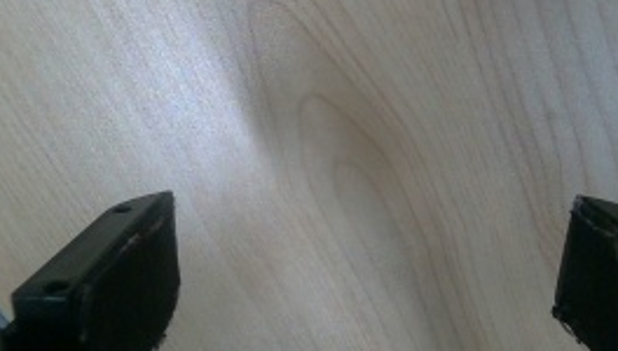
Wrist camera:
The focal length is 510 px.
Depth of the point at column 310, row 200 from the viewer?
About 0.155 metres
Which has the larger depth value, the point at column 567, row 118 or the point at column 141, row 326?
The point at column 567, row 118
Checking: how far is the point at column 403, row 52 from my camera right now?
About 0.142 metres
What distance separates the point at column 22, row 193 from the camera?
About 0.158 metres
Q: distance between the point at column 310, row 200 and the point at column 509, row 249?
About 0.065 metres
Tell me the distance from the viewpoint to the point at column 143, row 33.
About 0.143 metres
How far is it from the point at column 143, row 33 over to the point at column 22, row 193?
About 0.063 metres
